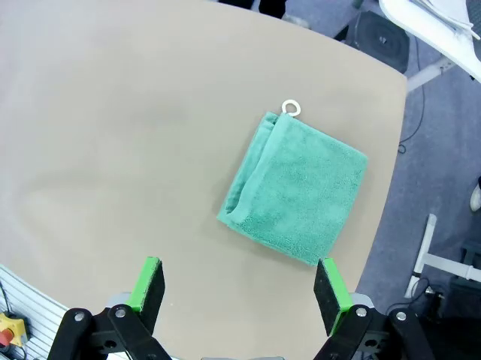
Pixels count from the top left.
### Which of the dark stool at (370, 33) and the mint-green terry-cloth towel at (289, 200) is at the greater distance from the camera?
the dark stool

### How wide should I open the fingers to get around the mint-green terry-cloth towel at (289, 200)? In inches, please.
roughly 7 inches

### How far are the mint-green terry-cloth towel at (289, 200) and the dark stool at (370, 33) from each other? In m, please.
roughly 0.95 meters

